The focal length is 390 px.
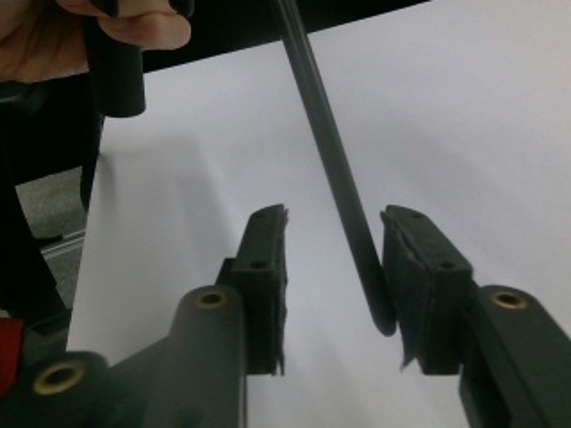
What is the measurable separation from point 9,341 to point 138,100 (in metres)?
0.211

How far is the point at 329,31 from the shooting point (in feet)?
1.528

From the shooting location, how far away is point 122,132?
0.358 meters

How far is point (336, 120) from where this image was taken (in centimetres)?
30.4

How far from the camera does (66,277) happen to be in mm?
1131

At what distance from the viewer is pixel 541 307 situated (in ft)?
0.206

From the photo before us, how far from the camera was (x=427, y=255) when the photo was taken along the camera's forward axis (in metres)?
0.074

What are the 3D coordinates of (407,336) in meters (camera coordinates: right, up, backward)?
(0.026, -0.026, -0.082)

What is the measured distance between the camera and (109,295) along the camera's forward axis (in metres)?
0.213

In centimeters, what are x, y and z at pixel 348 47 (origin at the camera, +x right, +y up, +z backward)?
(6.8, 18.0, -41.4)

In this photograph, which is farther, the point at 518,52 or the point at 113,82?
the point at 518,52

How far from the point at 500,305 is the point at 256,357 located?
0.047m

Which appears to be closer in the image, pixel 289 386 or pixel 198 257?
pixel 289 386

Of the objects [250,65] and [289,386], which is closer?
[289,386]

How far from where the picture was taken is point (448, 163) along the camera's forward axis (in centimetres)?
24.0

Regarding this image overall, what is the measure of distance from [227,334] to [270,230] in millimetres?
34

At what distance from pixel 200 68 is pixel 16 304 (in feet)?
1.091
